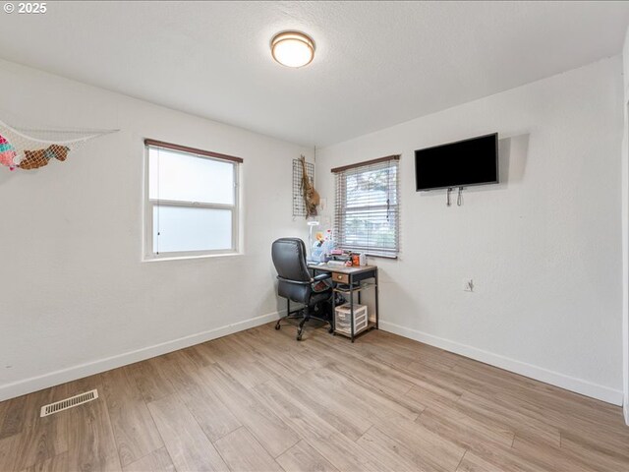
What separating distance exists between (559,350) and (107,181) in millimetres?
3951

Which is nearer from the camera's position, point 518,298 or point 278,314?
point 518,298

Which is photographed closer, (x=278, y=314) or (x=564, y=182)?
(x=564, y=182)

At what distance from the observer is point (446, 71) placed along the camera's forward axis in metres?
2.00

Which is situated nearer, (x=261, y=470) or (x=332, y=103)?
(x=261, y=470)

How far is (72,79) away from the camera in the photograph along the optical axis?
210 centimetres

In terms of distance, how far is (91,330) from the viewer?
2203 mm

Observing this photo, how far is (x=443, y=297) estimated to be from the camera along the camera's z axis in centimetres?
267

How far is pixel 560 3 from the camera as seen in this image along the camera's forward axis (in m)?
1.39

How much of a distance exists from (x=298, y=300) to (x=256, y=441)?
151cm

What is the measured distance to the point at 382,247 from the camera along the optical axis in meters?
3.19

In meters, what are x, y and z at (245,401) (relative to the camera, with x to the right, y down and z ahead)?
(-0.49, 1.18, 1.87)

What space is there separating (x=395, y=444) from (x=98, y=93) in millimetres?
3391

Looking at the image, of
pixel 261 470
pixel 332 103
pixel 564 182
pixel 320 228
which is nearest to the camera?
pixel 261 470

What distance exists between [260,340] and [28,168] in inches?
95.6

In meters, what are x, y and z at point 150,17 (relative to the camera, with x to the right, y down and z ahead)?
(-0.93, -1.24, 1.49)

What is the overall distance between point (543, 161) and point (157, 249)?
11.5 ft

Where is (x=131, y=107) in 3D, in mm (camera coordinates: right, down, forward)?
(-1665, -1165, 2379)

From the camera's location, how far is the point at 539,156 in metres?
2.11

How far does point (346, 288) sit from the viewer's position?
3.16 meters

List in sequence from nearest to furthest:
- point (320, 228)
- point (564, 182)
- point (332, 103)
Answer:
point (564, 182), point (332, 103), point (320, 228)

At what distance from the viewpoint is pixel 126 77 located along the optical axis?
6.77ft

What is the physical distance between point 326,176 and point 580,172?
8.61 feet
